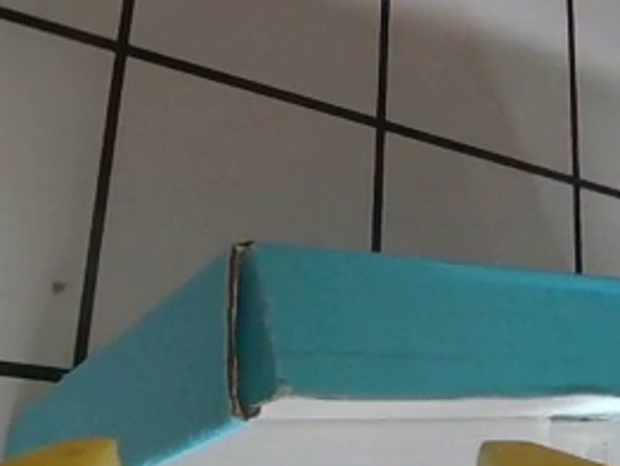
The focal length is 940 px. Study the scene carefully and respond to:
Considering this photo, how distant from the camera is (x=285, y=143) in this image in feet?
1.027

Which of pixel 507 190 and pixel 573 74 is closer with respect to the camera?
pixel 507 190

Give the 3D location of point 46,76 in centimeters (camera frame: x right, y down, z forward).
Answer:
(-7.8, -4.6, 27.1)

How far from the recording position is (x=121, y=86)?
284 millimetres

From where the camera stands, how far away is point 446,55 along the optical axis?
36.0 centimetres

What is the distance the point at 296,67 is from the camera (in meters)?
0.321

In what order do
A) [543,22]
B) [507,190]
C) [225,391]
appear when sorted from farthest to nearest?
[543,22]
[507,190]
[225,391]

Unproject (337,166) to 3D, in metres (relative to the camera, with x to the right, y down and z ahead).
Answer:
(0.009, -0.023, 0.323)

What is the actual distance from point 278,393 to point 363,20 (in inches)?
8.89

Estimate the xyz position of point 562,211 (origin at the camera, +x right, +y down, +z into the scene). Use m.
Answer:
(0.101, -0.009, 0.380)

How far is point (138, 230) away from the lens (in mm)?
279

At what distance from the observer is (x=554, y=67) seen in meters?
0.394

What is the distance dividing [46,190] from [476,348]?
0.147m

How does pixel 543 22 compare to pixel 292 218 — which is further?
pixel 543 22

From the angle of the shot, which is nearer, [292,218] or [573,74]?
[292,218]

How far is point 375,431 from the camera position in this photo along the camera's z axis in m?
0.312

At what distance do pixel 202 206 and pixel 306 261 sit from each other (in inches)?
5.47

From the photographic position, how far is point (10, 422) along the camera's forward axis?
25.0 centimetres

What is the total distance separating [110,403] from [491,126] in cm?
22.3

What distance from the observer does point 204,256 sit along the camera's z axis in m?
0.289

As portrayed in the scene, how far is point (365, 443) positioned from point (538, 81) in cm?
17.0

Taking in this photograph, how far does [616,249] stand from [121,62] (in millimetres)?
223

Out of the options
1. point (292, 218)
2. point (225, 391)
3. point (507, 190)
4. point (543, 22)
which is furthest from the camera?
point (543, 22)
